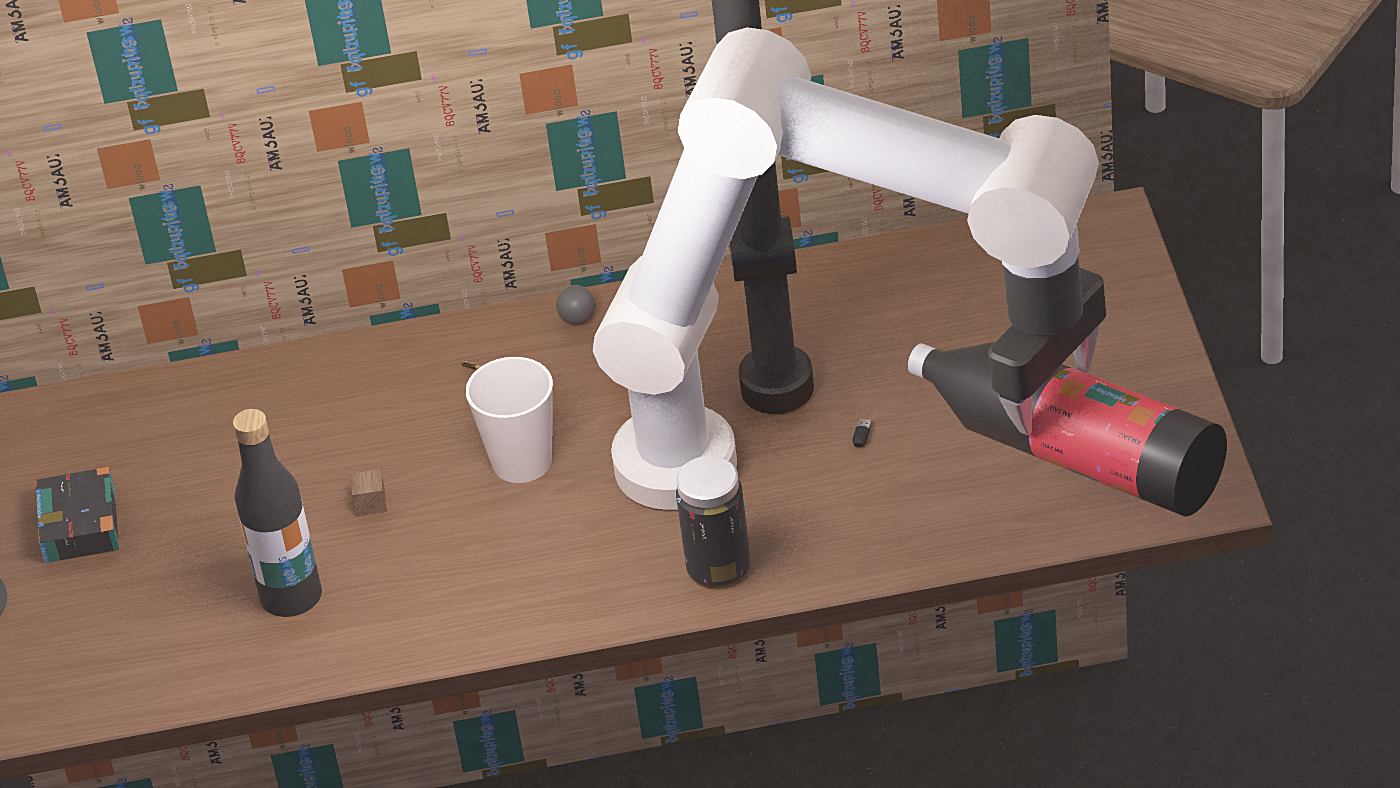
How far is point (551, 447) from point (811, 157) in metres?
0.532

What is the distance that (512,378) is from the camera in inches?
152.58

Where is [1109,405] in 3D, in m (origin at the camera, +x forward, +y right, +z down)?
(3.583, 0.368, 0.010)

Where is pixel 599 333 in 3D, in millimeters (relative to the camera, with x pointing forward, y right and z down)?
(3705, -93, -56)

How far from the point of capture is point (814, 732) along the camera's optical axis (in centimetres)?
483.9

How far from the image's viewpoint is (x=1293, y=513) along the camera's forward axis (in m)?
5.028

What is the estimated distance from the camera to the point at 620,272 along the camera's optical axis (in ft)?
14.177

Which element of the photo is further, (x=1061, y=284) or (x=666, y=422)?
(x=666, y=422)

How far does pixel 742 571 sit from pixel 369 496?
1.245ft

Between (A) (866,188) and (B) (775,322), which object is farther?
(A) (866,188)

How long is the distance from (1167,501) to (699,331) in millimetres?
476

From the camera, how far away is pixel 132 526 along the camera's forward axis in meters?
3.889

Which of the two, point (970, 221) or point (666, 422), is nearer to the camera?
point (970, 221)

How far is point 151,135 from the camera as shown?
4.091 meters

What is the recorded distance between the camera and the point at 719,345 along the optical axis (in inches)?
157.37

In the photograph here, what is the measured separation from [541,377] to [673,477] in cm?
16.4

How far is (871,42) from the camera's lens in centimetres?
416.3

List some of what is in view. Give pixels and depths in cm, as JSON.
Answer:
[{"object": "box", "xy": [76, 515], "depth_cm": 386.5}, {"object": "cube", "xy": [368, 492], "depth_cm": 385.0}]
